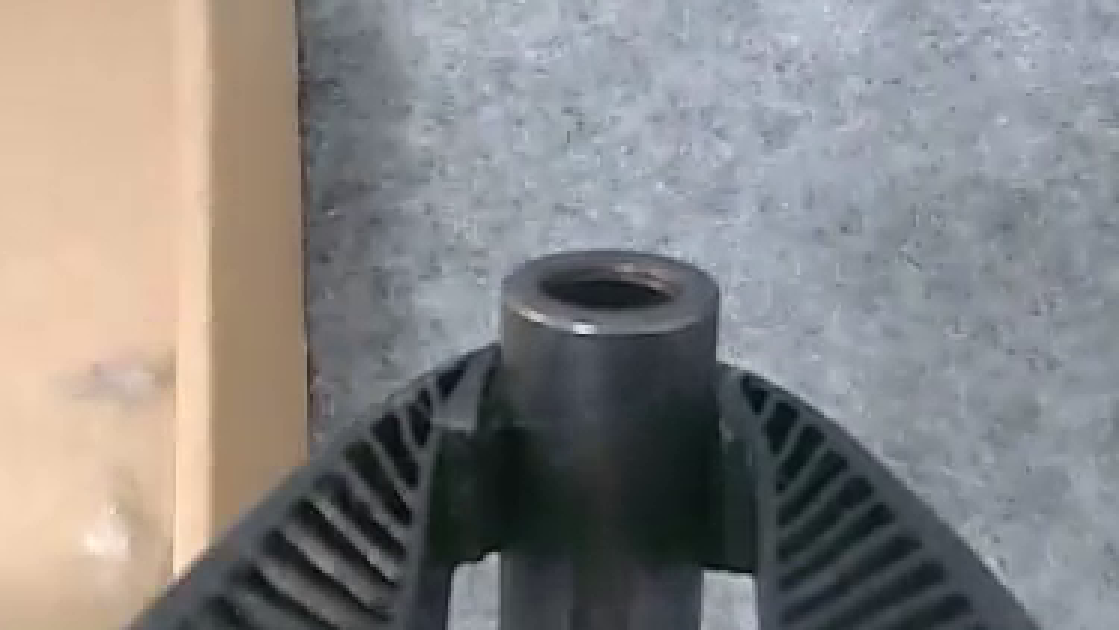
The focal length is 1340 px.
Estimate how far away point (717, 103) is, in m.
0.243
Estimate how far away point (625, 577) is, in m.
0.112
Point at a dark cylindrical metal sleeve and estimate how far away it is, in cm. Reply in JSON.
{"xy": [604, 380], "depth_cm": 10.7}
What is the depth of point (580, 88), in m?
0.249
